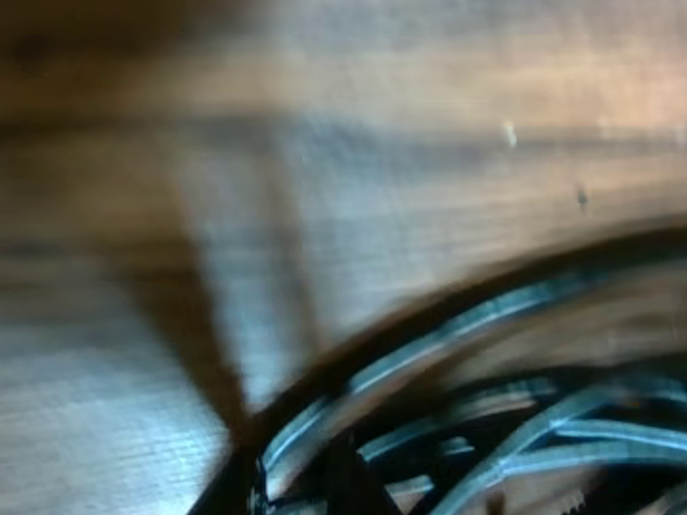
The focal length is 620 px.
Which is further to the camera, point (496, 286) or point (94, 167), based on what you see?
point (496, 286)

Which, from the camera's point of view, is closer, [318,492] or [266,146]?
[266,146]

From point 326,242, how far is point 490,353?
4.0cm

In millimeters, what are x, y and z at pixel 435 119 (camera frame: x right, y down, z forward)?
(10, -15, 66)

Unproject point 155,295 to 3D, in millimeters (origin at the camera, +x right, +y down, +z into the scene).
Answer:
(-22, 5, 72)

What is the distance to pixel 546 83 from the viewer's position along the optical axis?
0.07 metres

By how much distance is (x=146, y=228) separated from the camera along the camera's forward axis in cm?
6.5

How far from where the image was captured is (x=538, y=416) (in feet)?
0.34

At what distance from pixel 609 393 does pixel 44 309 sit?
9.0 centimetres

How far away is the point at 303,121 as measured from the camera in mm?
62

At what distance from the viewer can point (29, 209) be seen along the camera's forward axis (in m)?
0.06

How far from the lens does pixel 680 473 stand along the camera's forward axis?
0.426ft

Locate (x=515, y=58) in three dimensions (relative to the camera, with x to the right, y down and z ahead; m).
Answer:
(0.017, -0.020, 0.064)

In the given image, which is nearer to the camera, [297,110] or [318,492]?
[297,110]

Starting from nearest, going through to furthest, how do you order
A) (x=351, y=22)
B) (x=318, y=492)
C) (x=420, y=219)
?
(x=351, y=22) < (x=420, y=219) < (x=318, y=492)

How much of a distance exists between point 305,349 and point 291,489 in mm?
31

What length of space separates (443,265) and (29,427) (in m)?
0.06

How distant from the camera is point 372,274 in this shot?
8.1 cm

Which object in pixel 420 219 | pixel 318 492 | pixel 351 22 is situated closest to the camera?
pixel 351 22

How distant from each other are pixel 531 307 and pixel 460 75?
42 mm

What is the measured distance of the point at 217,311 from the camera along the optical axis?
77 millimetres

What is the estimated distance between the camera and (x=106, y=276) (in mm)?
68

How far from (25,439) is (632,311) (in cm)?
9.5
